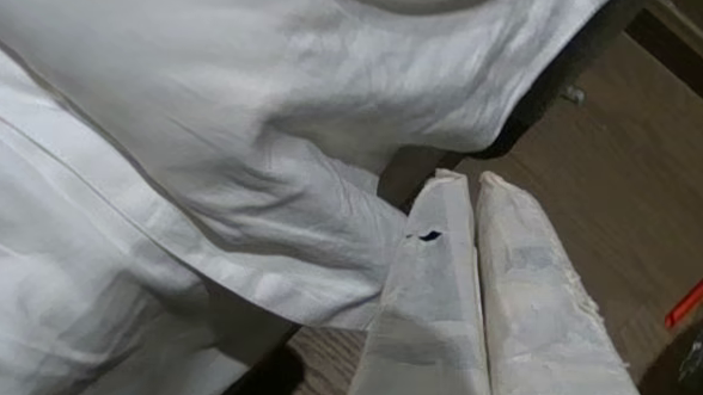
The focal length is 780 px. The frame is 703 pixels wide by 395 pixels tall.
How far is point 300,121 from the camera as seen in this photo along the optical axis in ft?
0.961

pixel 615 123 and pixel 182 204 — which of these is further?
pixel 615 123

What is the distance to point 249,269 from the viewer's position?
329 mm

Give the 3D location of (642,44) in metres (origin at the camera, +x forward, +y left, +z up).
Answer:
(0.967, -0.374, 0.194)

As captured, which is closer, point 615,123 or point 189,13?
point 189,13

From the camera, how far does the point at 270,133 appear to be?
0.286 m

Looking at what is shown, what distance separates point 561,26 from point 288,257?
0.563 feet

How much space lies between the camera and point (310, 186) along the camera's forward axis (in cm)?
30.3

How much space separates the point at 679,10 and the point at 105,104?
0.800 m

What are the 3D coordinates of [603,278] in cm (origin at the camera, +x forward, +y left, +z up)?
(89.5, -30.3, -9.9)

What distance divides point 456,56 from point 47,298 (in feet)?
0.624

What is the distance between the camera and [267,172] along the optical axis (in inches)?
11.30

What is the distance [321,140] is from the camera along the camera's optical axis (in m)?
0.317

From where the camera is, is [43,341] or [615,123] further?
[615,123]

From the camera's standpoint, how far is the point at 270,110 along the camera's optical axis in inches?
10.87

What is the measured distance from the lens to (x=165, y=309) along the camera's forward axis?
0.337 m

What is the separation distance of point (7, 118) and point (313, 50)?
114 millimetres

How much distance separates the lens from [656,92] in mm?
951

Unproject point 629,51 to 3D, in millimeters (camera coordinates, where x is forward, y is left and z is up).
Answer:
(965, -356, 184)

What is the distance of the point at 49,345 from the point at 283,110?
0.415ft

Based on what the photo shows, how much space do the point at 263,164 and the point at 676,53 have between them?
801 millimetres
